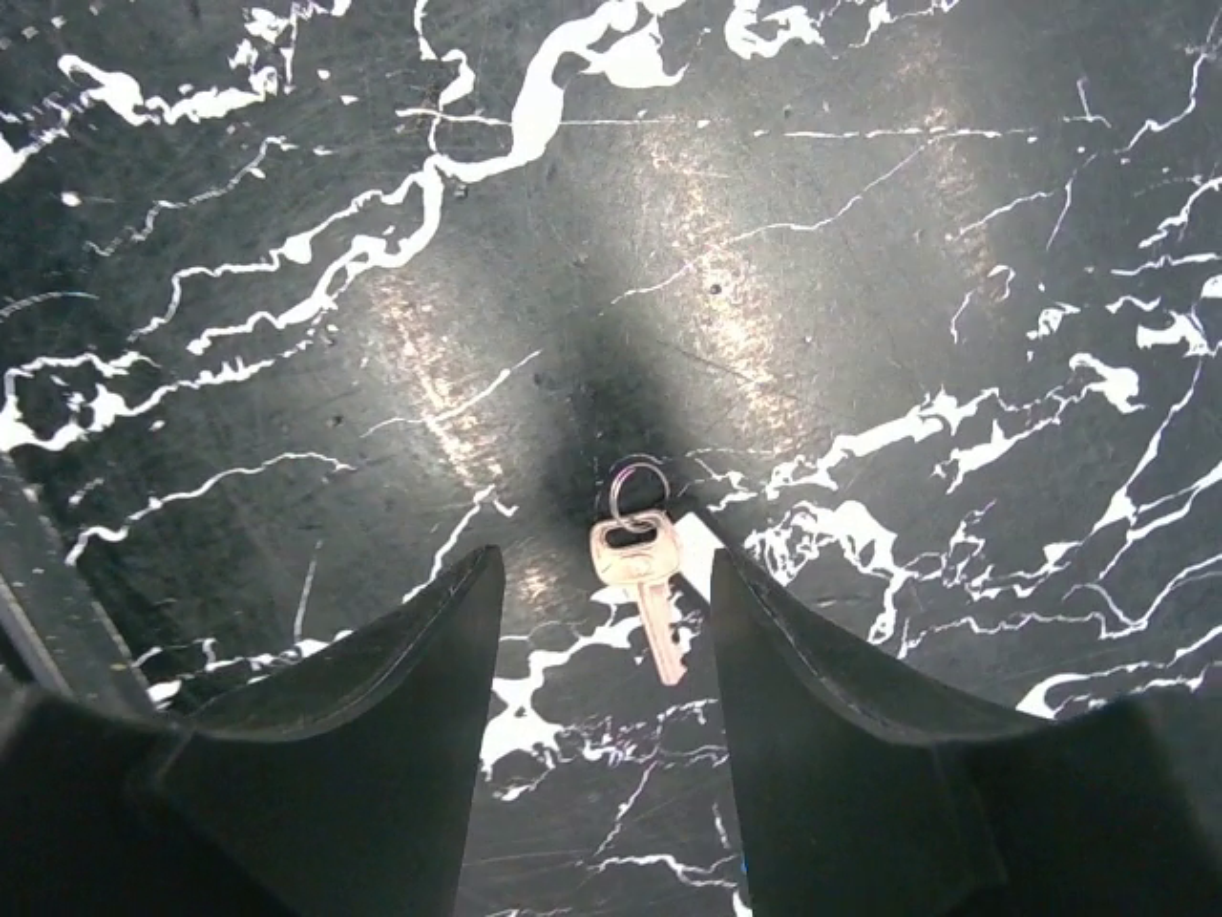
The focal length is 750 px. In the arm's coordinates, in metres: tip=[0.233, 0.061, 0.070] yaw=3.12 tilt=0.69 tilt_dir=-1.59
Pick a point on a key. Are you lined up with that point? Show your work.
Key: pixel (642, 568)
Spot straight below the gripper: (607, 500)
Error right in the picture ≈ 0.009 m
Error up in the picture ≈ -0.018 m
Picture right, in the arm's axes = (cos(yaw), sin(yaw)) = (cos(3.12), sin(3.12)) = (-1.000, 0.022)
Picture up, in the arm's axes = (-sin(yaw), cos(yaw)) = (-0.022, -1.000)
Move = error right × picture right + error up × picture up = 0.009 × (-1.000, 0.022) + (-0.018) × (-0.022, -1.000) = (-0.009, 0.018) m
New position = tip + move = (0.233, 0.061) + (-0.009, 0.018) = (0.224, 0.079) m
Length of the move = √((-0.009)² + 0.018²) = 0.02012 m
Lined up (within 0.02 m)? 0.02012 ≥ 0.02, so no
